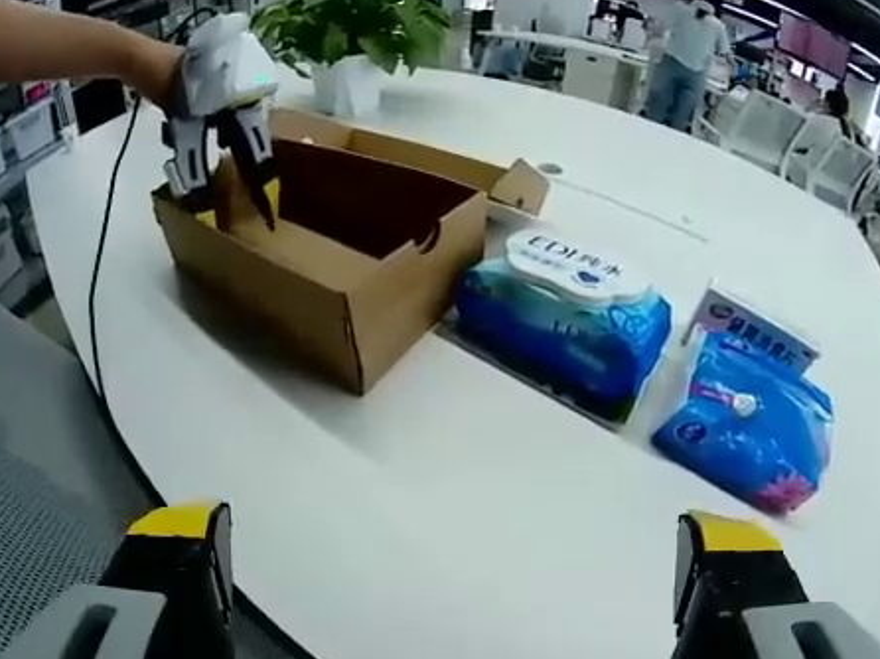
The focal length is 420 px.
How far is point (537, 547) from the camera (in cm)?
20.3
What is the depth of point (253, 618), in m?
0.161
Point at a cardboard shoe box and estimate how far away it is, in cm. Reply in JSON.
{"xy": [371, 245], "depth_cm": 39.6}
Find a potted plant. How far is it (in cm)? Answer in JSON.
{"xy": [346, 30], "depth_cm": 59.4}
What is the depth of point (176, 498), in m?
0.202
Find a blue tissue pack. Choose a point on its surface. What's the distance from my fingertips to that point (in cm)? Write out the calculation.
Where the fingertips would meet: at (490, 490), depth ≈ 12.8 cm
Blue tissue pack: at (551, 306), depth ≈ 26.7 cm
Forward = object depth - fingertip depth = 26.7 - 12.8 = 13.9 cm
Right of the fingertips ≈ 5.1 cm
Down from the fingertips ≈ -6.4 cm
Total distance = √(forward² + right² + down²) = √(13.9² + 5.1² + (-6.4)²) = 16.1 cm
